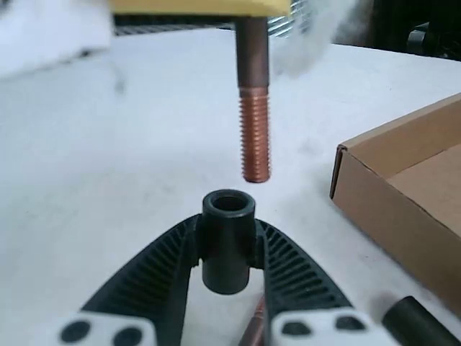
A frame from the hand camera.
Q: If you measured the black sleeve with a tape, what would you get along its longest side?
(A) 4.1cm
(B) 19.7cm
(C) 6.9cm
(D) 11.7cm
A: (A)
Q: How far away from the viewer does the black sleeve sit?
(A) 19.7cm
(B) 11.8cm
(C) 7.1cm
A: (B)
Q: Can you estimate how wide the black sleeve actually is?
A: 2.2cm
